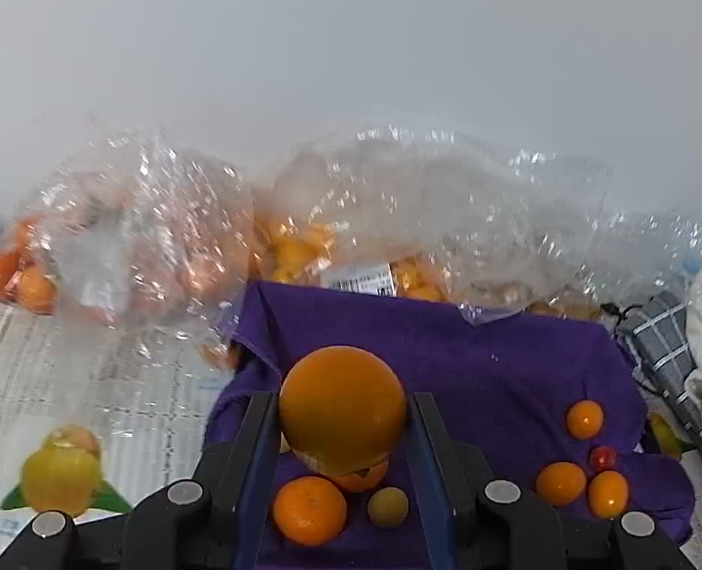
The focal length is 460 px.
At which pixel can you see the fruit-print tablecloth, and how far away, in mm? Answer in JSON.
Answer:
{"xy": [65, 391], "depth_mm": 260}

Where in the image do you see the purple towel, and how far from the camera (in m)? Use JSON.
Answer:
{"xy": [499, 376], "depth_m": 0.358}

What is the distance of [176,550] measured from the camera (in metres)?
0.059

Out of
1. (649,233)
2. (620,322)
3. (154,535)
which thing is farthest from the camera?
(620,322)

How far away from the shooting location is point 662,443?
34.2cm

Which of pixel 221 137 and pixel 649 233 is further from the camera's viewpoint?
pixel 649 233

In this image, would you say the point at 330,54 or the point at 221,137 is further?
the point at 221,137

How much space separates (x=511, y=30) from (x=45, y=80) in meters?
0.391

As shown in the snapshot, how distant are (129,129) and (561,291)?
0.404 m

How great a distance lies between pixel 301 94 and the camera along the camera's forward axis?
1.132ft

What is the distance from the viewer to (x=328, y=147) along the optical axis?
36.9 cm

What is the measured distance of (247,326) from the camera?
0.298 meters

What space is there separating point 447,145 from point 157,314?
26.1 centimetres

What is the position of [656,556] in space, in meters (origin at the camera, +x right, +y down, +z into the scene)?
(0.050, 0.044, 0.052)

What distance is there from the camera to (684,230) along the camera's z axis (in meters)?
0.393

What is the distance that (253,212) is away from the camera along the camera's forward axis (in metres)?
0.344

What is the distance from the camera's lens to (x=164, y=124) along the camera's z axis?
1.134 ft

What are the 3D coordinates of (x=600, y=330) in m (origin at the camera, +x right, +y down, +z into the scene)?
(0.234, 0.042, 0.384)

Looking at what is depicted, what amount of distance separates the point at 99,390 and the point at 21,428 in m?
0.064
